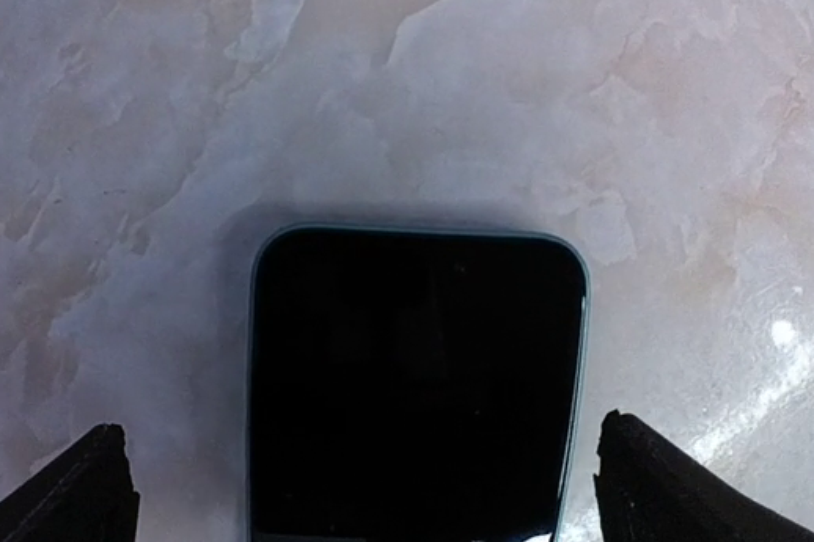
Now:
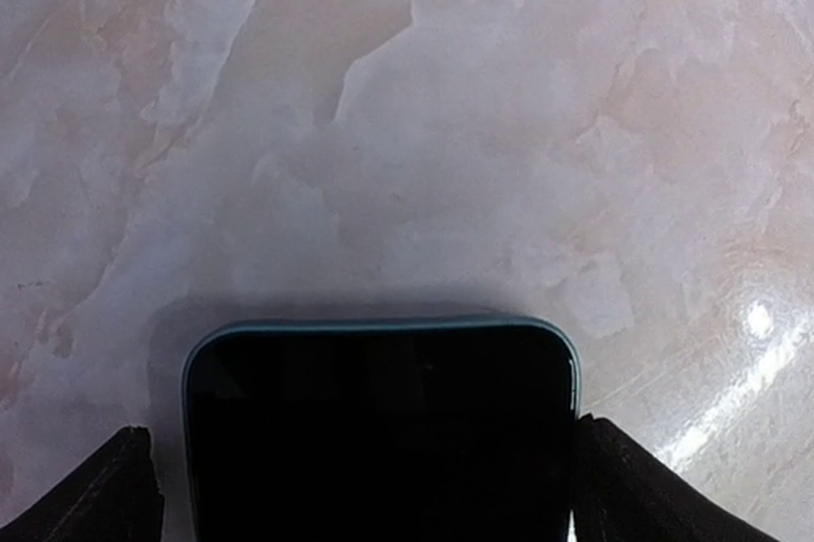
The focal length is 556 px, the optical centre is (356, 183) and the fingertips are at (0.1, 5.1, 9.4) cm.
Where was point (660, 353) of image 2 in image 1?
[660, 285]
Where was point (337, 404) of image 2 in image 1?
[380, 296]
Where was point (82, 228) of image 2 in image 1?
[166, 145]
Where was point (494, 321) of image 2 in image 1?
[519, 234]
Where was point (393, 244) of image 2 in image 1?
[431, 168]
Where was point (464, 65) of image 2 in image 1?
[497, 26]
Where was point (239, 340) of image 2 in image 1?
[301, 234]
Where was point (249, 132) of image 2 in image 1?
[315, 71]
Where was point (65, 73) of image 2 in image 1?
[158, 16]
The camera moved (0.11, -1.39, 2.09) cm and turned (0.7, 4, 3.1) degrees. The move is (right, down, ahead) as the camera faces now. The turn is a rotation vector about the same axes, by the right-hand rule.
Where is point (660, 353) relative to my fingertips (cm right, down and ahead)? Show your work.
Match in image 1: (660, 285)
Lens distortion: too large to triangulate
Depth by eye: about 10.3 cm
Right of the camera: about 6.5 cm
Down from the camera: about 3.7 cm
Offset = (right, down, depth) - fingertips = (6.5, 3.7, 10.3) - (0.1, 5.1, 9.4) = (6.4, -1.4, 0.9) cm
Between the fingers? no
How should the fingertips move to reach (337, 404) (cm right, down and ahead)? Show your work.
Match in image 1: (380, 296)
Lens distortion: too large to triangulate
Depth by eye: about 9.0 cm
Right of the camera: about -0.3 cm
Down from the camera: about 3.8 cm
Offset = (right, down, depth) - fingertips = (-0.3, 3.8, 9.0) - (0.1, 5.1, 9.4) = (-0.4, -1.3, -0.4) cm
Between the fingers? maybe
